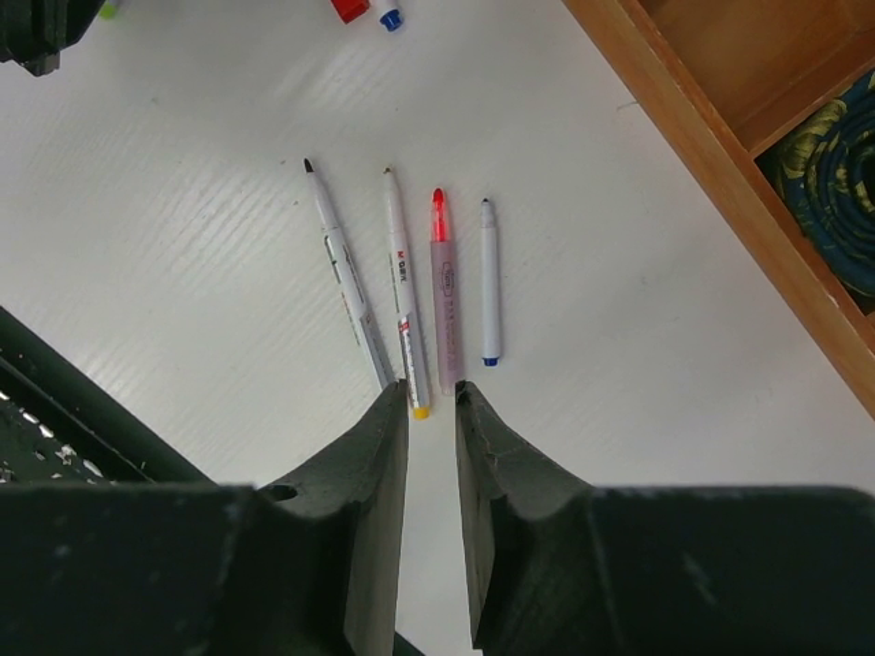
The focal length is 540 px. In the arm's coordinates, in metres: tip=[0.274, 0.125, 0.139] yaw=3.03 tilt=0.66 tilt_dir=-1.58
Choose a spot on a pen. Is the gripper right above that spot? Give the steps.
Pen: at (399, 253)
Going straight down, the gripper lands at: (451, 306)
Offset right in the image ≈ -0.026 m
Offset up in the image ≈ 0.026 m
Image right, in the arm's axes = (cos(yaw), sin(yaw)) = (cos(3.03), sin(3.03)) = (-0.994, 0.111)
Image up, in the arm's axes = (-sin(yaw), cos(yaw)) = (-0.111, -0.994)
Move = offset right · image right + offset up · image up = -0.026 · (-0.994, 0.111) + 0.026 · (-0.111, -0.994) = (0.023, -0.029) m
New position = tip + move = (0.274, 0.125) + (0.023, -0.029) = (0.297, 0.096) m
Distance to move = √(0.023² + (-0.029)²) = 0.037 m
Lined up (within 0.02 m)? 0.037 ≥ 0.02, so no
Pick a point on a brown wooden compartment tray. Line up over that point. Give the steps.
Brown wooden compartment tray: at (728, 74)
Going straight down, the gripper lands at: (451, 306)
Offset right in the image ≈ 0.123 m
Offset up in the image ≈ 0.107 m
Image right, in the arm's axes = (cos(yaw), sin(yaw)) = (cos(3.03), sin(3.03)) = (-0.994, 0.111)
Image up, in the arm's axes = (-sin(yaw), cos(yaw)) = (-0.111, -0.994)
Move = offset right · image right + offset up · image up = 0.123 · (-0.994, 0.111) + 0.107 · (-0.111, -0.994) = (-0.134, -0.093) m
New position = tip + move = (0.274, 0.125) + (-0.134, -0.093) = (0.140, 0.032) m
Distance to move = √((-0.134)² + (-0.093)²) = 0.163 m
Lined up to begin with (within 0.02 m)? 0.163 ≥ 0.02, so no
